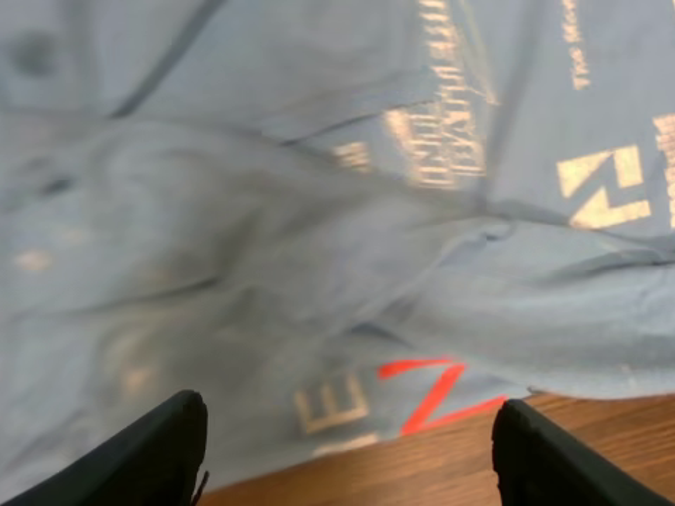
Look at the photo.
Operator: If you measured straight from the spot at pixel 290,253 to the spot at pixel 265,345 with a ruler, what would you get?
A. 4.8 cm
B. 2.7 cm
Robot: A.
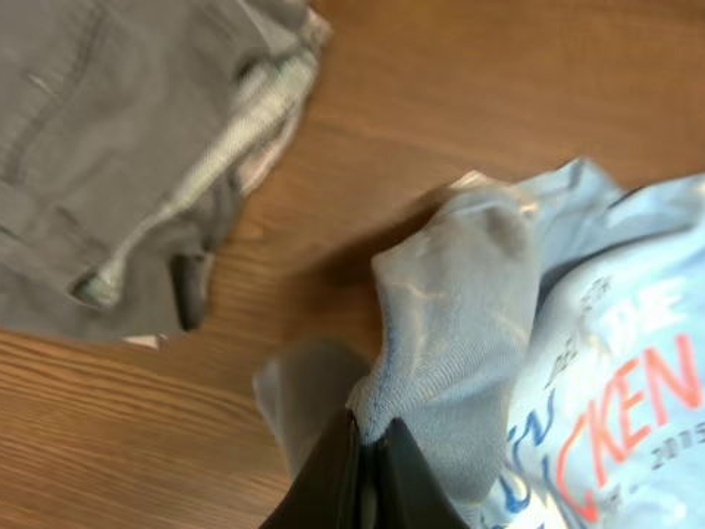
Operator: If you measured straight from the spot at pixel 218,507 to the spot at pixel 109,252 with a ruler, what would you get?
A. 9.0 cm
B. 29.3 cm
C. 13.3 cm
D. 19.8 cm
Robot: D.
